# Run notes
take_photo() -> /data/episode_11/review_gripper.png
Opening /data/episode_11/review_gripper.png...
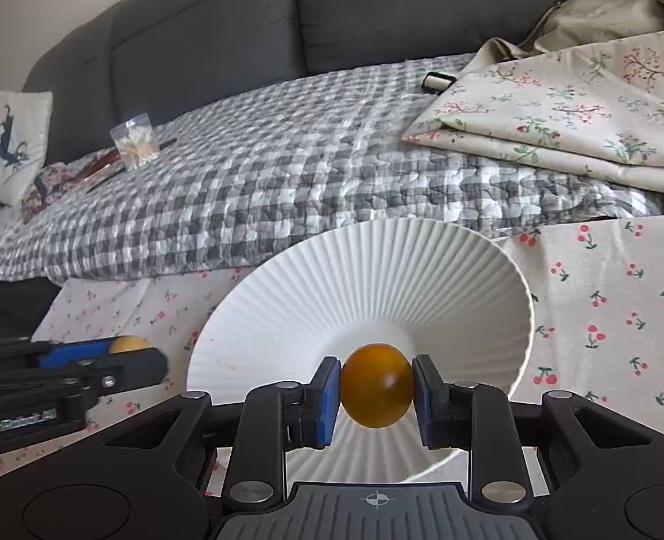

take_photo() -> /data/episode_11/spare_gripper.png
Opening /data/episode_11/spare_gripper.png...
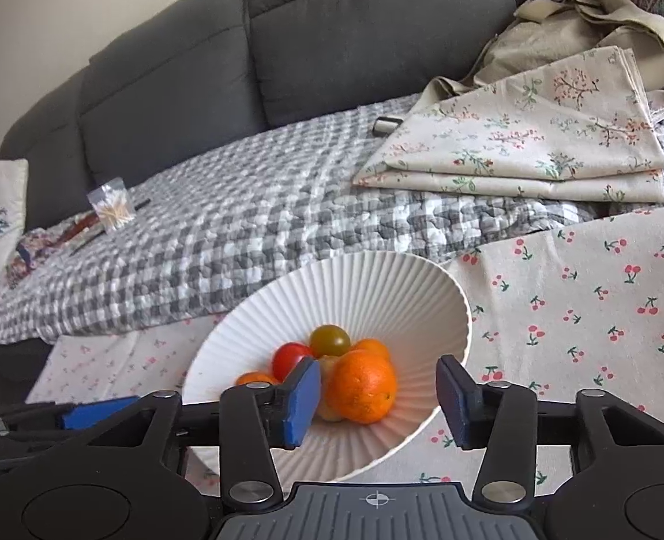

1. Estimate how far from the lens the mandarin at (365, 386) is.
9.1 inches
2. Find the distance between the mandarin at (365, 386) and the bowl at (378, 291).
4.7 inches
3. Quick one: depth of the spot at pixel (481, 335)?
11.5 inches
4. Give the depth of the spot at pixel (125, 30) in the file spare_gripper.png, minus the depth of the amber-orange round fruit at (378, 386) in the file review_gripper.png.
37.7 inches
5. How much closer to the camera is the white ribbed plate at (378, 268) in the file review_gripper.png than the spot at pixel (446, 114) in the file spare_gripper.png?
8.1 inches
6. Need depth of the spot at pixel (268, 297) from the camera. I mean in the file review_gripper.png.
12.6 inches
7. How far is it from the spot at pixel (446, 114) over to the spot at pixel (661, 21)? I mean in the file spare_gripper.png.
12.1 inches
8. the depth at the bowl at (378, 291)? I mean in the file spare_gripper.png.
13.4 inches
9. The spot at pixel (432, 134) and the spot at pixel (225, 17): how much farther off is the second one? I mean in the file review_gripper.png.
18.5 inches
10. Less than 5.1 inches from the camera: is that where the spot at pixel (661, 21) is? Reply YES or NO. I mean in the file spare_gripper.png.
NO
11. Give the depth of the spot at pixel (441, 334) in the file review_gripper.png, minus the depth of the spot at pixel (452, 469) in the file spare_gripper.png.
1.6 inches
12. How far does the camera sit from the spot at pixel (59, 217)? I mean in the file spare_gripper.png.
44.8 inches
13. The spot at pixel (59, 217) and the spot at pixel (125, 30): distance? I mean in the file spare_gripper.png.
24.0 inches
